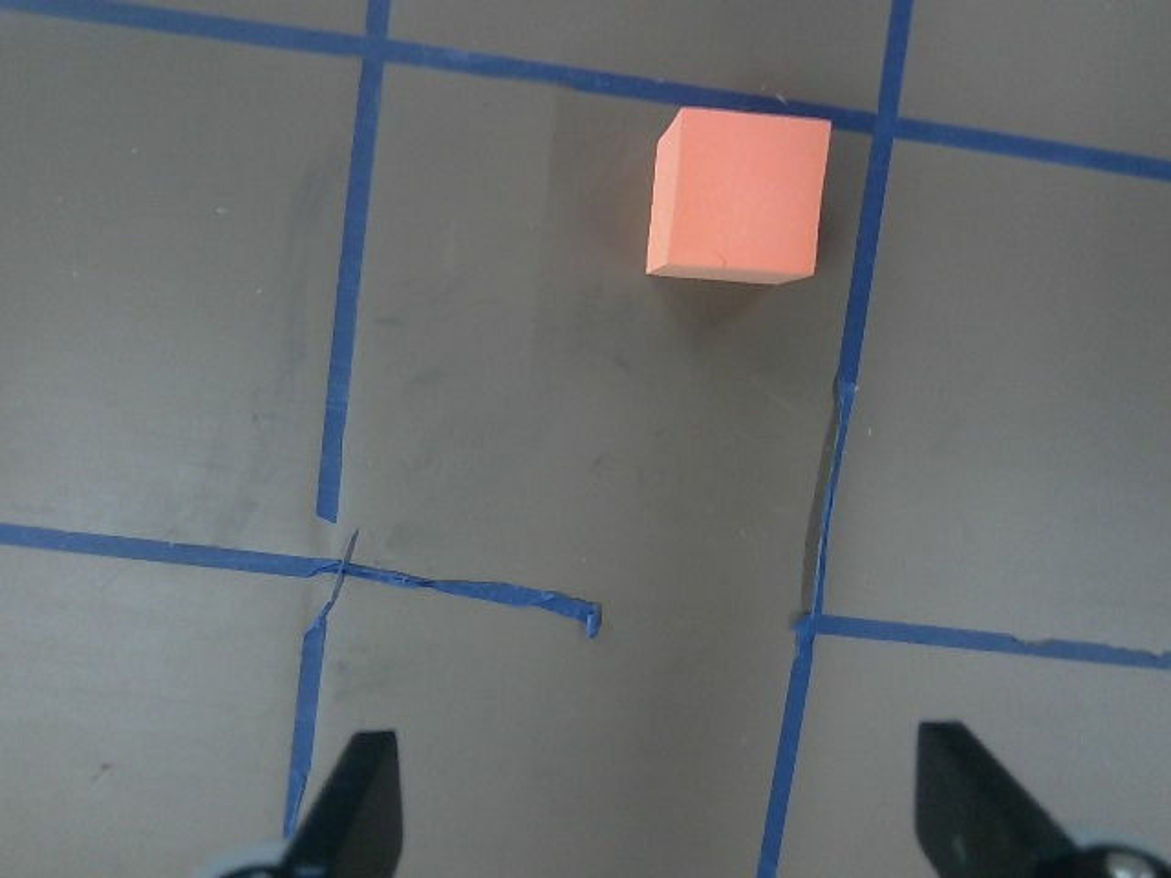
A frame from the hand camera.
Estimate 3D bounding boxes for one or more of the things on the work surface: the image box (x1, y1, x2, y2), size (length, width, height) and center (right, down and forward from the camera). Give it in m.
1. orange cube: [646, 108, 831, 284]; [0.064, 0.064, 0.058]; [0.061, -0.100, 0.367] m

